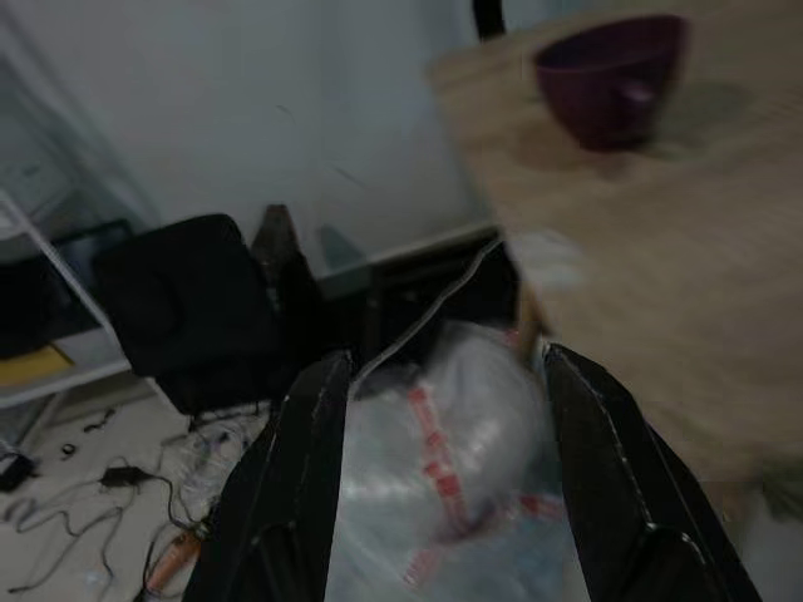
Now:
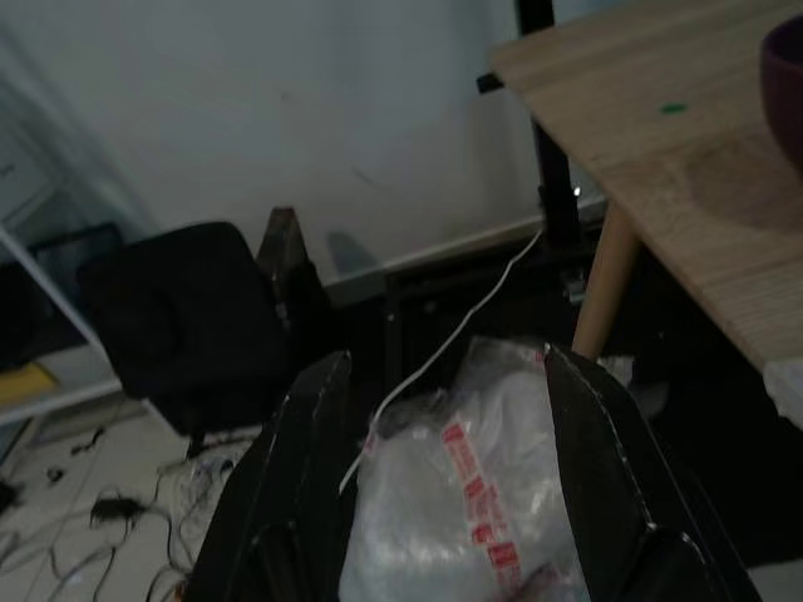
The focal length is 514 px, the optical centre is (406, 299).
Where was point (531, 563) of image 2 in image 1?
[473, 494]
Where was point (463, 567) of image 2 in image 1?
[415, 497]
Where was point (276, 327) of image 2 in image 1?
[267, 309]
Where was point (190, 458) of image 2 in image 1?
[190, 432]
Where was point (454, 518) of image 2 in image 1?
[412, 461]
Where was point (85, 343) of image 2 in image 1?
[99, 326]
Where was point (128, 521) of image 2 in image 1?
[134, 486]
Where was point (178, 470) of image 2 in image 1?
[180, 443]
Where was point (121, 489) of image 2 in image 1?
[128, 459]
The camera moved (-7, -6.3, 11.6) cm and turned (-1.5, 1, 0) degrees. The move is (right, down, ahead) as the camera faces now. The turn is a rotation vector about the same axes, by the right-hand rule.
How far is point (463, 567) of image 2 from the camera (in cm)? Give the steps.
In image 1: (415, 497)
Lens distortion: small
Corrected for the turn = (415, 497) rotated by (1.5, -1, 0) degrees = (406, 482)
Disparity in y = 482 − 567 = -85 px
Pixels from centre = 482 − 299 = 183 px
Depth = (focal length × move down − pixels from centre × move ahead) / disparity = (514 × (-6.3) − 183 × 11.6) / (-85) = (-3238.2 − 2122.8) / (-85) = -5361 / (-85) = 63.1 cm
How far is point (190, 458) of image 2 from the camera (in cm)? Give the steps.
In image 1: (190, 432)
Lens distortion: small
Corrected for the turn = (190, 432) rotated by (1.5, -1, 0) degrees = (181, 419)
Disparity in y = 419 − 458 = -39 px
Pixels from centre = 419 − 299 = 120 px
Depth = (focal length × move down − pixels from centre × move ahead) / disparity = (514 × (-6.3) − 120 × 11.6) / (-39) = (-3238.2 − 1392) / (-39) = -4630.2 / (-39) = 118.7 cm
